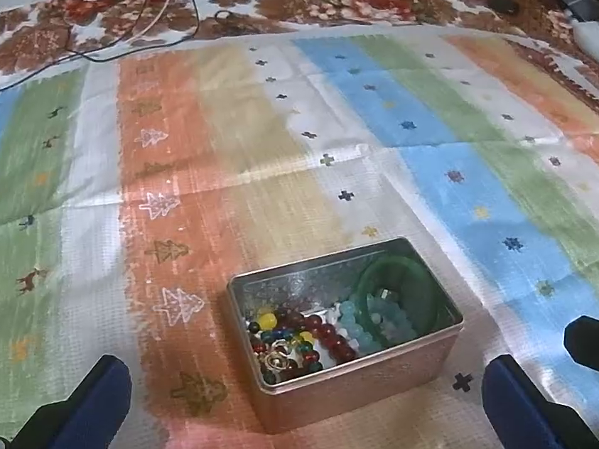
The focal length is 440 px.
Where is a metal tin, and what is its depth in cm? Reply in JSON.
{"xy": [319, 282], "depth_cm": 32.5}
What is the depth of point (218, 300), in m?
0.35
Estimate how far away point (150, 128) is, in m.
0.52
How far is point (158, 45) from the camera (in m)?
0.71
